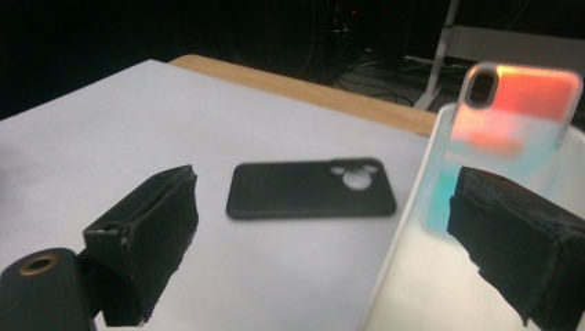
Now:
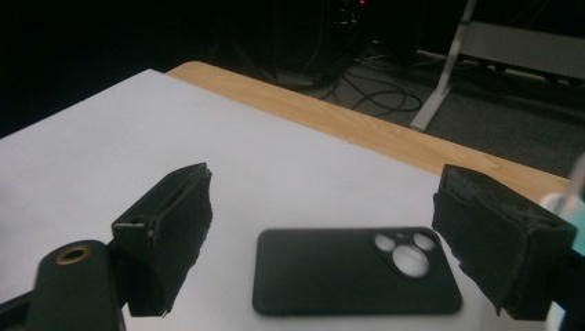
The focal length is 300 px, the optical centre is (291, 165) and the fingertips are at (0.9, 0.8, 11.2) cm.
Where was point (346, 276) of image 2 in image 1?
[304, 192]
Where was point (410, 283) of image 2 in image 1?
[355, 194]
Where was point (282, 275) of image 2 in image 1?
[251, 192]
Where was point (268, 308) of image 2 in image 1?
[239, 213]
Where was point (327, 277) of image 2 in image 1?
[288, 193]
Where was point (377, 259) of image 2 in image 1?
[330, 181]
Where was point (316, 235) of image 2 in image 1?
[282, 166]
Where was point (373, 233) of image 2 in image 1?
[329, 164]
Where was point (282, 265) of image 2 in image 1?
[252, 186]
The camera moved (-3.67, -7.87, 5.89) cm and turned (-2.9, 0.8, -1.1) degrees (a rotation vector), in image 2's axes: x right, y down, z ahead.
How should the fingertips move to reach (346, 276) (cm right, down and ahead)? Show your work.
In image 1: (304, 192)
Lens distortion: small
With the camera's turn undone = (304, 192) rotated by (2.9, -0.8, 1.1) degrees = (299, 177)
Shift in y = 177 − 276 = -99 px
Pixels from centre = 177 − 165 = 12 px
Depth = (focal length × move down − pixels from centre × move ahead) ÷ shift = (300 × (-7.87) − 12 × 5.89) ÷ (-99) = (-2361 − 70.68) ÷ (-99) = -2431.68 ÷ (-99) = 24.6 cm
Right of the camera = (x − centre x) × depth ÷ focal length = (346 − 291) × 24.6 ÷ 300 = 4.5 cm
Down from the camera = (y − centre y) × depth ÷ focal length = (276 − 165) × 24.6 ÷ 300 = 9.1 cm
From the fingertips = (right, down, depth) − fingertips = (4.5, 9.1, 24.6) − (0.9, 0.8, 11.2) = (3.6, 8.3, 13.4) cm
Between the fingers? no
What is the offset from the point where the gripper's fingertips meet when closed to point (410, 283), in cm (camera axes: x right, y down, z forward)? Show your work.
In image 1: (355, 194)
Lens distortion: small
With the camera's turn undone = (355, 194) rotated by (2.9, -0.8, 1.1) degrees = (350, 180)
Shift in y = 180 − 283 = -103 px
Pixels from centre = 180 − 165 = 15 px
Depth = (focal length × move down − pixels from centre × move ahead) ÷ shift = (300 × (-7.87) − 15 × 5.89) ÷ (-103) = (-2361 − 88.35) ÷ (-103) = -2449.35 ÷ (-103) = 23.8 cm
Right of the camera = (x − centre x) × depth ÷ focal length = (410 − 291) × 23.8 ÷ 300 = 9.4 cm
Down from the camera = (y − centre y) × depth ÷ focal length = (283 − 165) × 23.8 ÷ 300 = 9.4 cm
From the fingertips = (right, down, depth) − fingertips = (9.4, 9.4, 23.8) − (0.9, 0.8, 11.2) = (8.5, 8.6, 12.6) cm
Between the fingers? no
